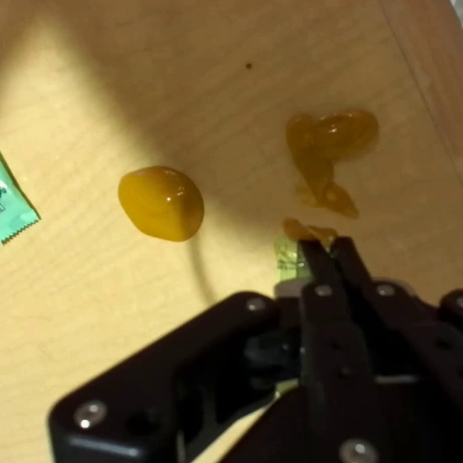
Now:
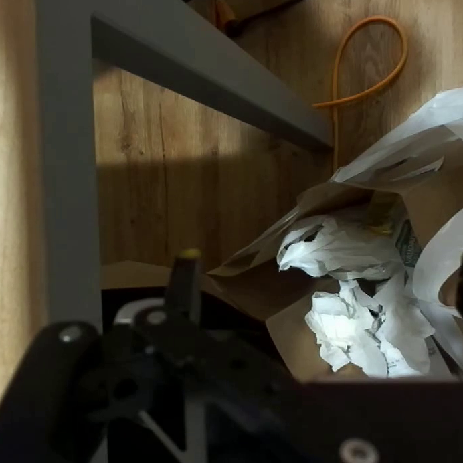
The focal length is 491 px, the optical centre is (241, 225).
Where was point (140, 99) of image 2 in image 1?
hidden
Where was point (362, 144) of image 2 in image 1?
hidden
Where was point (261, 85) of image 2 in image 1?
out of view
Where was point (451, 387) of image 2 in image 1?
on the gripper
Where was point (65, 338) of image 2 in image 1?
on the gripper
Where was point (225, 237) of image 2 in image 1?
hidden
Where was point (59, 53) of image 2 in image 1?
out of view
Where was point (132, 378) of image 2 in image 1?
on the gripper
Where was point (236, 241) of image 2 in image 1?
hidden
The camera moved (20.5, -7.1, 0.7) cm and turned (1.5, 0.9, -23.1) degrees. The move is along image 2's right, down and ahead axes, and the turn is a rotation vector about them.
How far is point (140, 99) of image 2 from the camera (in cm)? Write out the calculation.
Same point in image 1: hidden, so can't triangulate
Estimated depth: about 107.9 cm
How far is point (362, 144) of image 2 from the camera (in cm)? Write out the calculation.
Same point in image 1: hidden, so can't triangulate
Estimated depth: about 90.6 cm
